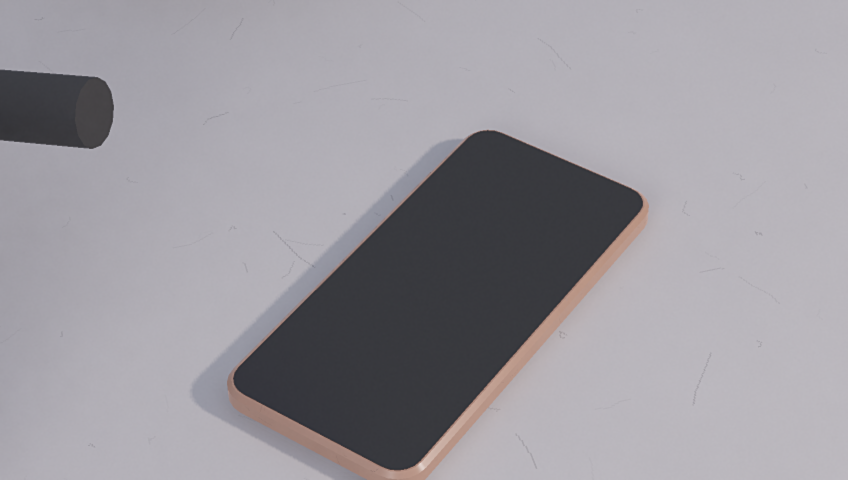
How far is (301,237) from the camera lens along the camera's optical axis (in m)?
0.685

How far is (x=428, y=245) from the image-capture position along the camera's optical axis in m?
0.669

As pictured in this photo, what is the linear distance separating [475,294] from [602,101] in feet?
0.372

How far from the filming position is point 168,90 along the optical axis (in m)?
0.740

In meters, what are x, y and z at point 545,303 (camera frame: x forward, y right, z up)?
(0.649, 0.038, -0.020)

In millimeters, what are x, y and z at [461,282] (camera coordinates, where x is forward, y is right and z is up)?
(657, 12, -13)

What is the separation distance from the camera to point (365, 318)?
0.646 metres

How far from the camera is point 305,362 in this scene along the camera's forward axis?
63.3cm

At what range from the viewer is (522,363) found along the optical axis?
637 millimetres

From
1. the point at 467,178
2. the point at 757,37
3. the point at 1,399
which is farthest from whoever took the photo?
the point at 757,37

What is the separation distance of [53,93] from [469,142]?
15.0 cm

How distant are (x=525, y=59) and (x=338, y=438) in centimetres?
19.6

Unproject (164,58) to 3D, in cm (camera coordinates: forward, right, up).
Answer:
(75.3, -9.4, 6.6)

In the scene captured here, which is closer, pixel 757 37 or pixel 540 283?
pixel 540 283

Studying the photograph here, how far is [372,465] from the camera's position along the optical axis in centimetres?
60.4

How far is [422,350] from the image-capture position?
0.636m

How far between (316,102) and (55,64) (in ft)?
0.322

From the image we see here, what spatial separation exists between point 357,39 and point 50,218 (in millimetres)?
138

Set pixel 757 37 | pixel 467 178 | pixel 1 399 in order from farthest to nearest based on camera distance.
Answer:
pixel 757 37
pixel 467 178
pixel 1 399

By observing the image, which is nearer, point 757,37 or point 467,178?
point 467,178

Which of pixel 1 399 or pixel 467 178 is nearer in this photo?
pixel 1 399

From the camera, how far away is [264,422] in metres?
0.623

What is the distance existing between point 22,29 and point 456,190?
0.617 ft
